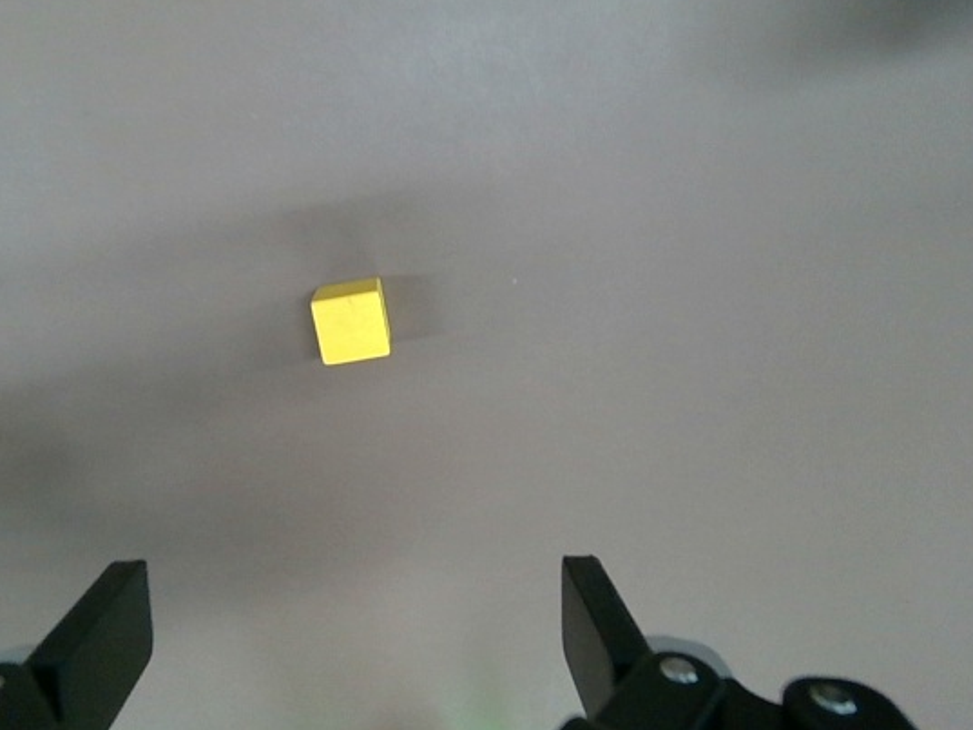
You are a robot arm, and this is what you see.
how far to strafe and how far to raise or lower to aim at the yellow block located at (352, 326)
I need it in cm. -> Left 2 cm, up 1 cm
Can you tell how far the yellow block located at (352, 326) is from the camera, in cm? -> 50 cm
